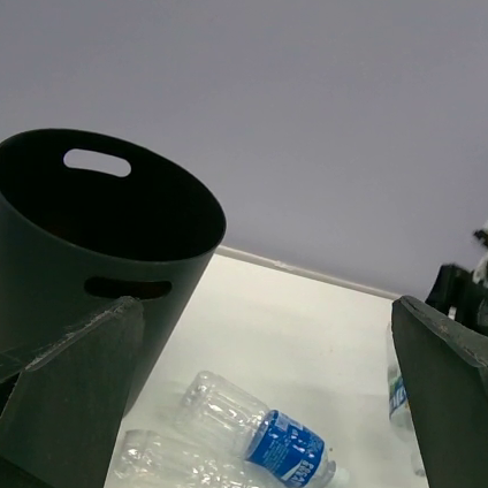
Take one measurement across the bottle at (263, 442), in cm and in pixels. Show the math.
Physical span ≈ 6.0 cm
Endpoints: (252, 462), (281, 413)
Span in the image = √((281 - 252)² + (462 - 413)²) = 57 px
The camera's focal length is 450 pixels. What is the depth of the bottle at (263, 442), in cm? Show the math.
Depth = focal length × physical span / span in the image = 450 × 6.0 / 57 = 47.4 cm
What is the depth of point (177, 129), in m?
0.709
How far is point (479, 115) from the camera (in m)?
0.796
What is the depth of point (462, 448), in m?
0.096
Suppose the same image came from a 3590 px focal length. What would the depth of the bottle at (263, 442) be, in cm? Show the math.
Depth = focal length × physical span / span in the image = 3590 × 6.0 / 57 = 377.9 cm
